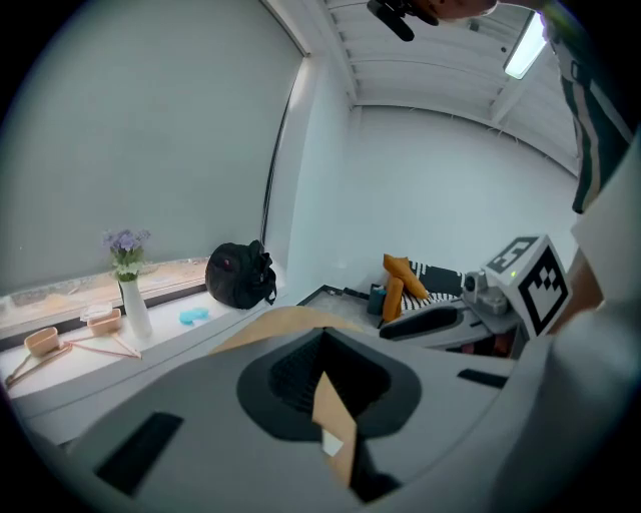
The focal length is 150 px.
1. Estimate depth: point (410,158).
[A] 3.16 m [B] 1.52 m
B
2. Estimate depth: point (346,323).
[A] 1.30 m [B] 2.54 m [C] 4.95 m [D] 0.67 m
D
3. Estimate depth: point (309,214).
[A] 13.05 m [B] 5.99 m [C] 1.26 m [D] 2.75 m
C
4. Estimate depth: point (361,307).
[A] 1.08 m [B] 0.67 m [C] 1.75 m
C
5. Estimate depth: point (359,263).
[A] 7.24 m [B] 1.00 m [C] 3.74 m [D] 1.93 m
D
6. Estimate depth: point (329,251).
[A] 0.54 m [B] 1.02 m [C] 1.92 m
C
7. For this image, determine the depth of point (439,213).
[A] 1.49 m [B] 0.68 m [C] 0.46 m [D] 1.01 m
A
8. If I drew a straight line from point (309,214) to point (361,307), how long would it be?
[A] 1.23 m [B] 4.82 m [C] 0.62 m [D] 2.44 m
A
